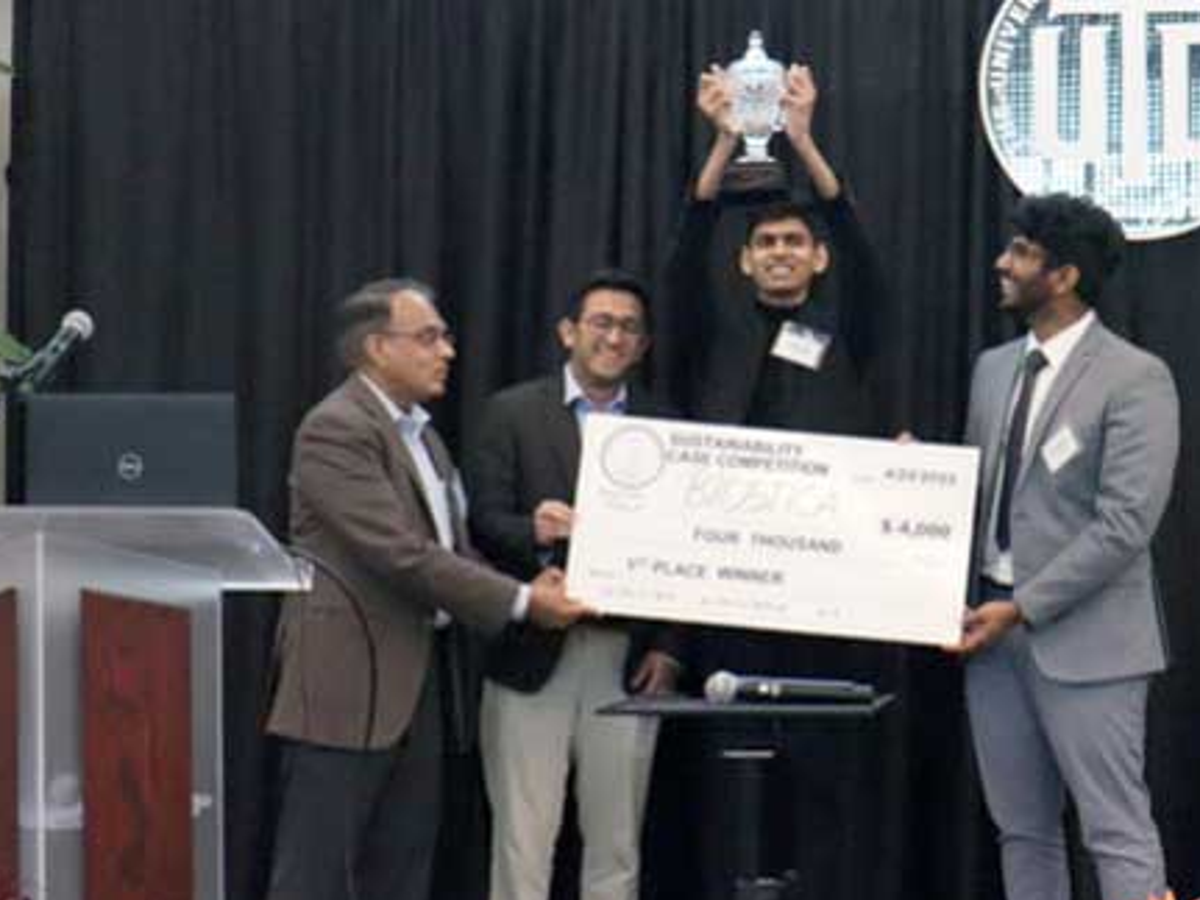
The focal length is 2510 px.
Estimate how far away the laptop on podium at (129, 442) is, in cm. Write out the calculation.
Endpoints: (24, 448), (237, 448)
True size ≈ 27.2 cm
Size in pixels = 237 - 24 = 213 px
Depth = focal length · true size / size in pixels = 2510 · 27.2 / 213 = 320.5 cm
